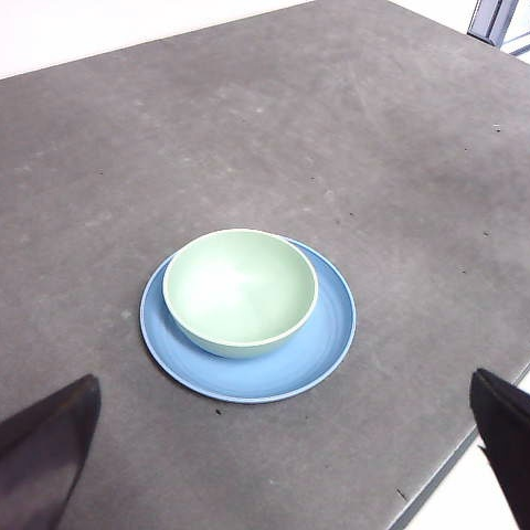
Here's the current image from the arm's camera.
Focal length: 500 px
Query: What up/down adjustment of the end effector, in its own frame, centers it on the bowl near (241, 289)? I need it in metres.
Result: 0.131 metres down.
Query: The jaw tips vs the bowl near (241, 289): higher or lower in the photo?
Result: Lower.
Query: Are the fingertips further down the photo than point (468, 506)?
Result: No.
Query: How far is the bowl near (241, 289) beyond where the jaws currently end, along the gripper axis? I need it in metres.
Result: 0.365 metres.
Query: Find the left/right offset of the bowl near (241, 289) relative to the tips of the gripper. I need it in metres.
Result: 0.049 metres left.
